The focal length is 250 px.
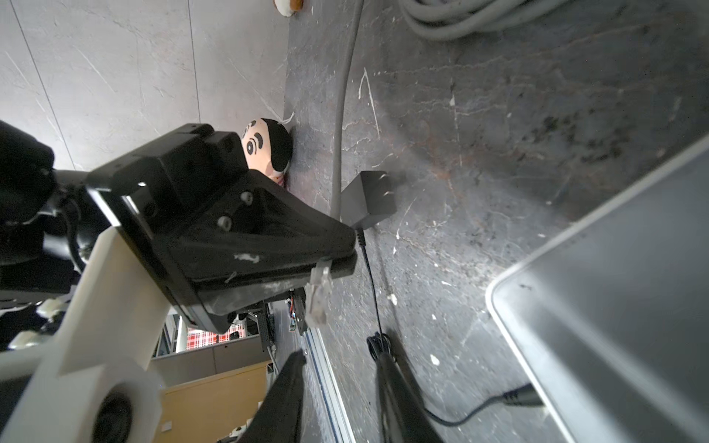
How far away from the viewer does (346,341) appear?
297 millimetres

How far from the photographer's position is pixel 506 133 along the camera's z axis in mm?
117

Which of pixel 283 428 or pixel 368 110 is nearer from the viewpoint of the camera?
pixel 283 428

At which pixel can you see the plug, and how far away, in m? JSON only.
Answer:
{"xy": [320, 297], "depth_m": 0.114}

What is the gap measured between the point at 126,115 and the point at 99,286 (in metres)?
0.616

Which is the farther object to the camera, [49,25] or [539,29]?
[49,25]

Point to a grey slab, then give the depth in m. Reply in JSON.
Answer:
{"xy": [614, 306], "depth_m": 0.071}

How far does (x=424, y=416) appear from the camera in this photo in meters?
0.062

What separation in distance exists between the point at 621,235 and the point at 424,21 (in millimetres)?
155

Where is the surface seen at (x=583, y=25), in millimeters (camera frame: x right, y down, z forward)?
(89, -67, 90)

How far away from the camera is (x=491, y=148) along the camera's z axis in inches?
4.86

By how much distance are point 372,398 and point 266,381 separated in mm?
2410

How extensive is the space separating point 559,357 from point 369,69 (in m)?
0.225

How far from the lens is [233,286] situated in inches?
4.77

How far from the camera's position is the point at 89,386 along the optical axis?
70 millimetres

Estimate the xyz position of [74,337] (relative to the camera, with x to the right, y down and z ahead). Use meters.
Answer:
(-0.085, 0.034, 0.079)

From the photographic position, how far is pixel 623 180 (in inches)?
3.27

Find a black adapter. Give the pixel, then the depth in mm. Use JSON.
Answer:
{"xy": [368, 199], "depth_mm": 188}

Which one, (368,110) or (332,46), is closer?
(368,110)

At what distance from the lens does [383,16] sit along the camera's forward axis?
0.199m
